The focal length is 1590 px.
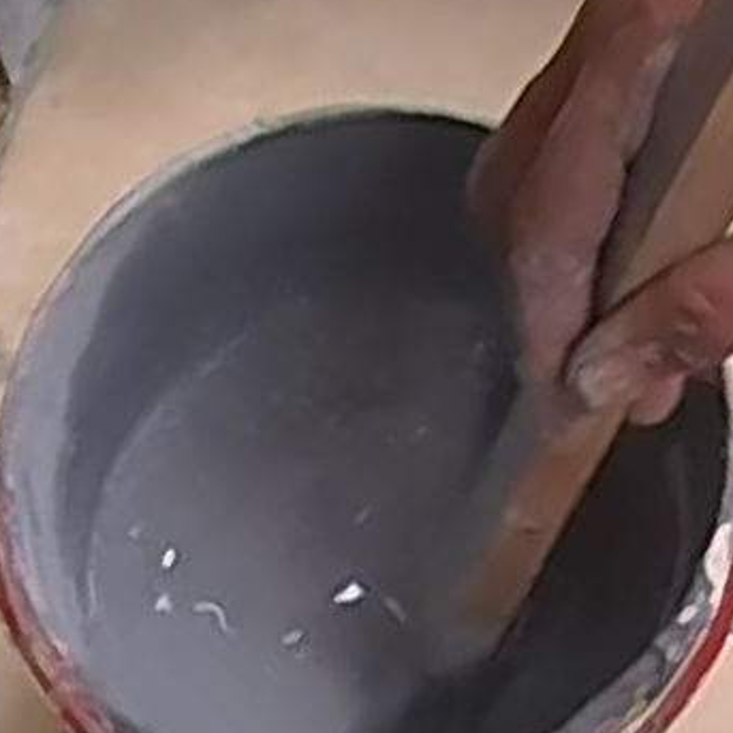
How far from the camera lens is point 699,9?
0.257 metres

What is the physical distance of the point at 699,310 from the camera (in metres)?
0.278

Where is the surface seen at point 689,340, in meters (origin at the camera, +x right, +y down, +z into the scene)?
(0.057, -0.004, 0.280)

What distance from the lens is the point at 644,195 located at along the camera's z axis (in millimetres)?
278

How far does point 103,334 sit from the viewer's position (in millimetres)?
449

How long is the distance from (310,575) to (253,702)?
0.136 ft

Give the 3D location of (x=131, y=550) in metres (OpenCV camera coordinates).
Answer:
(-0.067, 0.053, 0.453)

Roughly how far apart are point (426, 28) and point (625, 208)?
1.273 feet

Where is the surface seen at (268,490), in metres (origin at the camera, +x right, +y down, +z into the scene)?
(-0.030, 0.037, 0.477)

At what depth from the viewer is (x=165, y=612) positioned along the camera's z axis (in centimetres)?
45.3

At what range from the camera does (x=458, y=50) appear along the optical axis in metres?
0.651

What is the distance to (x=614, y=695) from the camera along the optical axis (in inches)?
13.85

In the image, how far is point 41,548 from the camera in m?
0.410

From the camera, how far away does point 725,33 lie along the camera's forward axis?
25.7 cm
